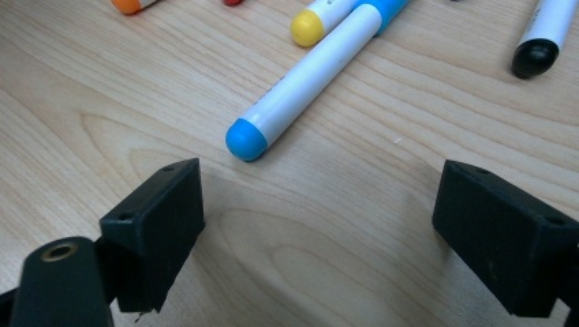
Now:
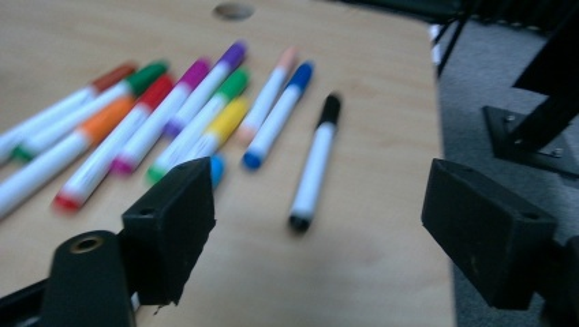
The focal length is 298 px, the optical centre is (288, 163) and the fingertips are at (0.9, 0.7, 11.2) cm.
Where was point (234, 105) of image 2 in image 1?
out of view
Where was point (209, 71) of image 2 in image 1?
out of view
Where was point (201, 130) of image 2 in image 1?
out of view
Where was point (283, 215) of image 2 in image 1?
[501, 52]
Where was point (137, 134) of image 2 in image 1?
out of view
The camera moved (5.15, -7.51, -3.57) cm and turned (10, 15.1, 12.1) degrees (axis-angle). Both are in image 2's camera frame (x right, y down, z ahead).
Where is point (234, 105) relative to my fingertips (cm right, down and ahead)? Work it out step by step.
Same point in image 1: out of view, so can't triangulate
Depth ~ 23.9 cm
Right of the camera = (x - centre x) * depth / focal length = (234 - 288) * 23.9 / 298 = -4.3 cm
Down from the camera = (y - centre y) * depth / focal length = (105 - 163) * 23.9 / 298 = -4.7 cm
Offset = (right, down, depth) - fingertips = (-4.3, -4.7, 23.9) - (0.9, 0.7, 11.2) = (-5.2, -5.4, 12.7) cm
Between the fingers? no
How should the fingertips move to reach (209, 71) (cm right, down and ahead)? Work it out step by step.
Same point in image 1: out of view, so can't triangulate
Depth ~ 27.3 cm
Right of the camera = (x - centre x) * depth / focal length = (209 - 288) * 27.3 / 298 = -7.2 cm
Down from the camera = (y - centre y) * depth / focal length = (71 - 163) * 27.3 / 298 = -8.4 cm
Offset = (right, down, depth) - fingertips = (-7.2, -8.4, 27.3) - (0.9, 0.7, 11.2) = (-8.1, -9.1, 16.1) cm
Between the fingers? no
